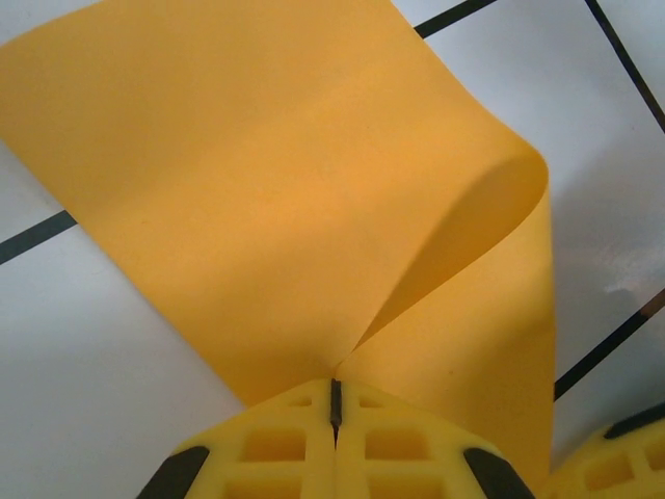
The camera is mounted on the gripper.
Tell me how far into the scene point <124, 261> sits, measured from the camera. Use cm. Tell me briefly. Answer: The camera sees point <124, 261> at a depth of 8.9 cm.
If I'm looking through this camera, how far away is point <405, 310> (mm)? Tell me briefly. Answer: Point <405, 310> appears at a camera distance of 101 mm.
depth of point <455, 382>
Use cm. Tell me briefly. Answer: From where the picture was taken, point <455, 382> is about 10.1 cm away.
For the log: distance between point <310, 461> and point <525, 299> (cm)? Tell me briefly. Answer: As the crow flies, point <310, 461> to point <525, 299> is 7.4 cm.
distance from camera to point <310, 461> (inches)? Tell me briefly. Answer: From where the picture was taken, point <310, 461> is about 2.4 in away.
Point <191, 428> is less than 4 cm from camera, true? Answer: no
